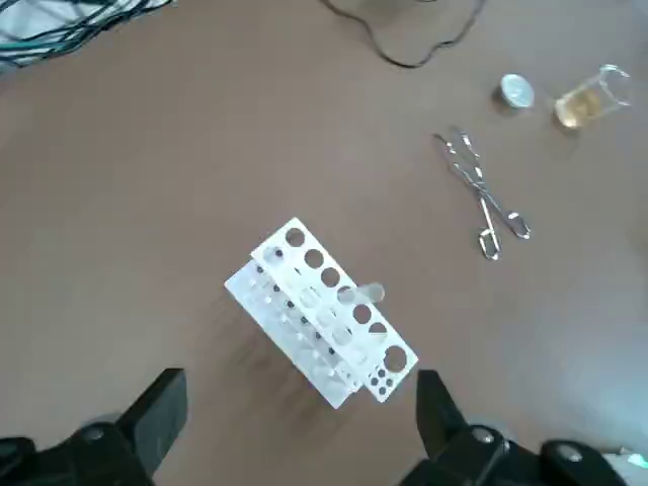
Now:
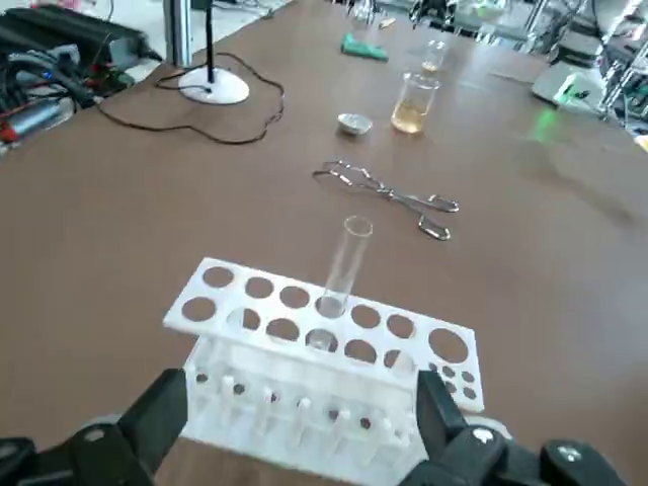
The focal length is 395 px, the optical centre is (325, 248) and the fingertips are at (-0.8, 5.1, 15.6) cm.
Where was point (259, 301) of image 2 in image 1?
[308, 269]
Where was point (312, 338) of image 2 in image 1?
[322, 311]
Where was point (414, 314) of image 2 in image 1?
[391, 328]
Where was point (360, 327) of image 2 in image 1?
[354, 319]
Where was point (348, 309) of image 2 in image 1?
[355, 303]
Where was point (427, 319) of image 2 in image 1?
[396, 336]
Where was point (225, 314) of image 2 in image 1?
[284, 268]
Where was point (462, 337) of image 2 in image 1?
[407, 359]
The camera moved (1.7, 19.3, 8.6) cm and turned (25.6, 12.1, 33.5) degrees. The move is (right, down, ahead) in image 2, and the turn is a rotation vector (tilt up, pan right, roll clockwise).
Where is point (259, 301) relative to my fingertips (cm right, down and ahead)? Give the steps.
In image 1: (308, 269)
Lens distortion: small
With the camera's turn undone = (308, 269) rotated by (-25.6, -12.1, -33.5) degrees = (292, 491)
Disparity in y = 491 − 301 = 190 px
Pixels from centre = 491 − 248 = 243 px
Depth = (focal length × move down − pixels from centre × move ahead) ÷ disparity = (395 × 19.3 − 243 × 8.6) ÷ 190 = (7623.5 − 2089.8) ÷ 190 = 5533.7 ÷ 190 = 29.1 cm
Right of the camera = (x − centre x) × depth ÷ focal length = (259 − 325) × 29.1 ÷ 395 = -4.9 cm
Down from the camera = (y − centre y) × depth ÷ focal length = (301 − 248) × 29.1 ÷ 395 = 3.9 cm
From the fingertips = (right, down, depth) − fingertips = (-4.9, 3.9, 29.1) − (-0.8, 5.1, 15.6) = (-4.1, -1.2, 13.5) cm
Between the fingers? no
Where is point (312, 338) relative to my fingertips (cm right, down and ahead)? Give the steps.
In image 1: (322, 311)
Lens distortion: small
With the camera's turn undone = (322, 311) rotated by (-25.6, -12.1, -33.5) degrees = (334, 528)
Disparity in y = 528 − 338 = 190 px
Pixels from centre = 528 − 248 = 280 px
Depth = (focal length × move down − pixels from centre × move ahead) ÷ disparity = (395 × 19.3 − 280 × 8.6) ÷ 190 = (7623.5 − 2408) ÷ 190 = 5215.5 ÷ 190 = 27.4 cm
Right of the camera = (x − centre x) × depth ÷ focal length = (312 − 325) × 27.4 ÷ 395 = -0.9 cm
Down from the camera = (y − centre y) × depth ÷ focal length = (338 − 248) × 27.4 ÷ 395 = 6.2 cm
From the fingertips = (right, down, depth) − fingertips = (-0.9, 6.2, 27.4) − (-0.8, 5.1, 15.6) = (-0.1, 1.1, 11.8) cm
Between the fingers? no
